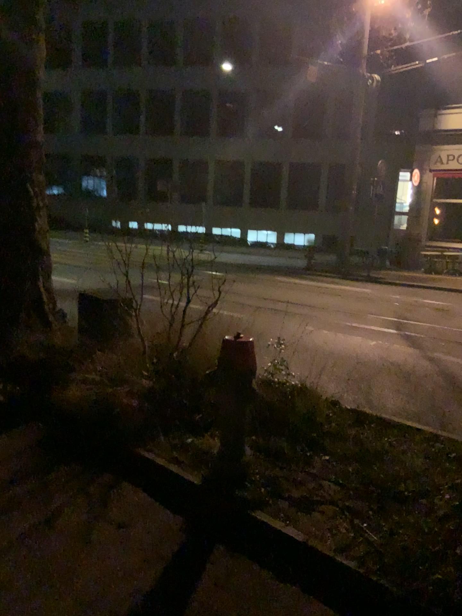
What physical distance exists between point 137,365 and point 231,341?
1.46 m

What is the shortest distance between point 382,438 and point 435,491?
832 mm

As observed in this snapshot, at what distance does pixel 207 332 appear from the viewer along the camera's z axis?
13.3 ft

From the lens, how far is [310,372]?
3803 mm

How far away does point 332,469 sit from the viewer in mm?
2873

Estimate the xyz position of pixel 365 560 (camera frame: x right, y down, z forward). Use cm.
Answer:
(57, 109, 216)

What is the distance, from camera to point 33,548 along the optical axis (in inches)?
90.2

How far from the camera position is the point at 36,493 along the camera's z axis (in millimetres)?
2738

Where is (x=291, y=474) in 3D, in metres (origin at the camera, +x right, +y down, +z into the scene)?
(0.34, 0.95, 2.82)

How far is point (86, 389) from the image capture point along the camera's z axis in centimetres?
359

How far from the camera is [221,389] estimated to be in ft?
9.07

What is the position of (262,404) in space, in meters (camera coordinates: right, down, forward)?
(0.22, 0.70, 3.50)

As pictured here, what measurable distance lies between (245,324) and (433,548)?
2291mm

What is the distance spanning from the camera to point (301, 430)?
3305 mm

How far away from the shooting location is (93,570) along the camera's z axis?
2164 millimetres
